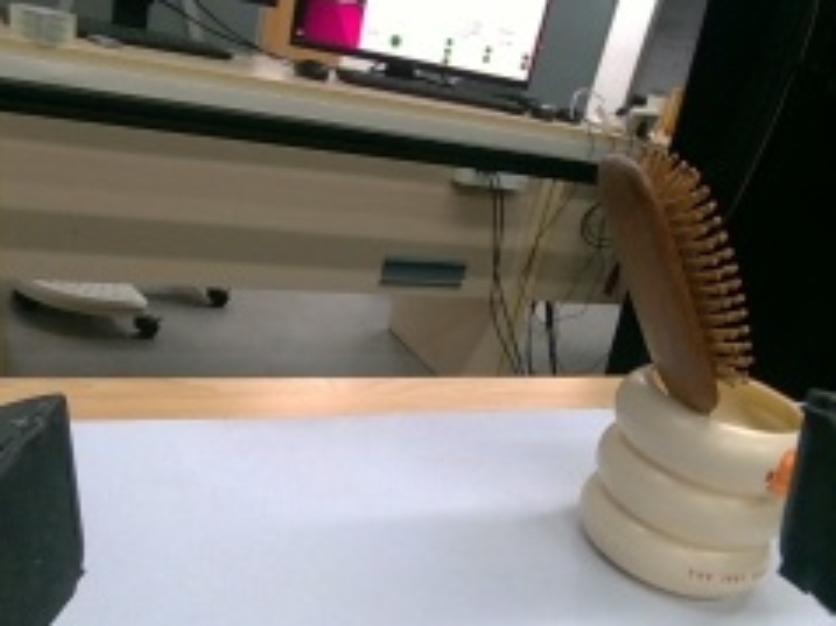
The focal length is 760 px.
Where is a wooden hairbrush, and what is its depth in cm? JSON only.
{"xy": [662, 218], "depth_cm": 32.1}
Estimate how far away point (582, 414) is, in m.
0.59
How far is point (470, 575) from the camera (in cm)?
38.2
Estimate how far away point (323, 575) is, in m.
0.36
